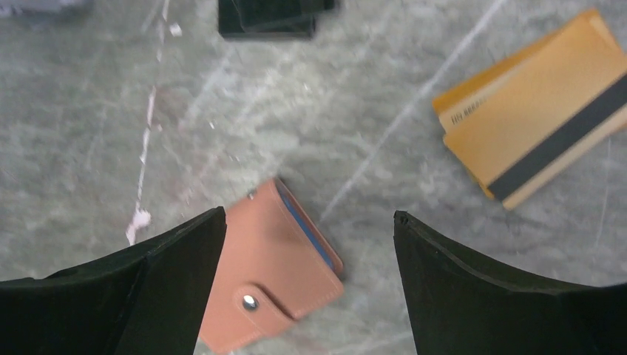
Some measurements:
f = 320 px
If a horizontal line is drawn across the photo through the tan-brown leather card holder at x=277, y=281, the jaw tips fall above it.
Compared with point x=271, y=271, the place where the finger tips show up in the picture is higher.
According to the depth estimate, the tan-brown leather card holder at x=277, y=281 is 0.191 m from the camera.
